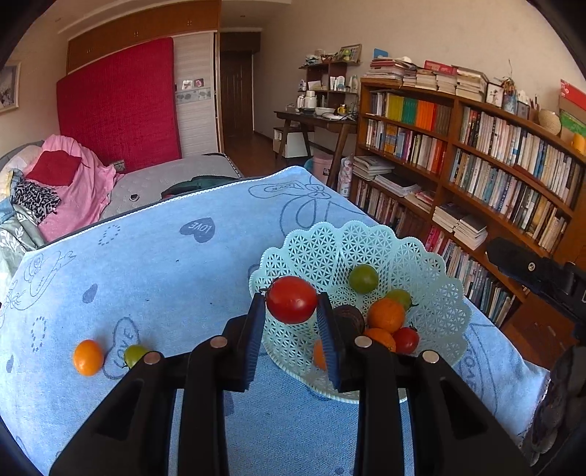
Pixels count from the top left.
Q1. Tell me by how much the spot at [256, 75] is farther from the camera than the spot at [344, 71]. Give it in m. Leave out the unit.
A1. 2.29

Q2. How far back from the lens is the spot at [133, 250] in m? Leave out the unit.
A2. 0.31

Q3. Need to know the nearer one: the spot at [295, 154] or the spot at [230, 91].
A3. spot at [295, 154]

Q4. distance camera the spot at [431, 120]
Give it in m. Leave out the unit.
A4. 1.05

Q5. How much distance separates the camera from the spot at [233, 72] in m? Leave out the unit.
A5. 4.05

